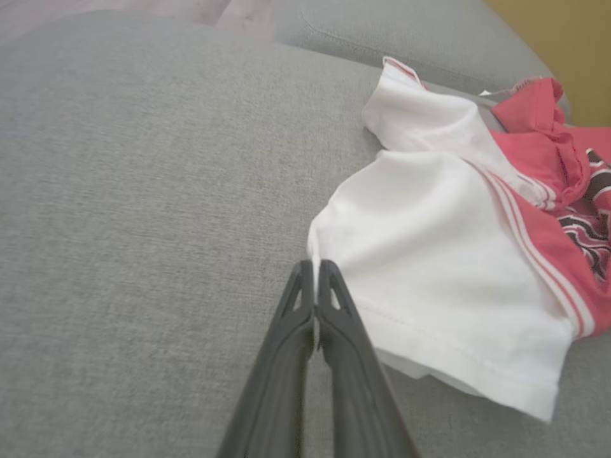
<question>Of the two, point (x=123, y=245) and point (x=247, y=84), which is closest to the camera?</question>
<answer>Point (x=123, y=245)</answer>
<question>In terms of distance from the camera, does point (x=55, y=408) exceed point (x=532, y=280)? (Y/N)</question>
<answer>N</answer>
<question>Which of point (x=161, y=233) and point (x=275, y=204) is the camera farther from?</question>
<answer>Point (x=275, y=204)</answer>
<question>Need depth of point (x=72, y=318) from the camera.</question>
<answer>4.8 inches</answer>
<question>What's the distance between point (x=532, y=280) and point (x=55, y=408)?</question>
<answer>7.8 inches</answer>
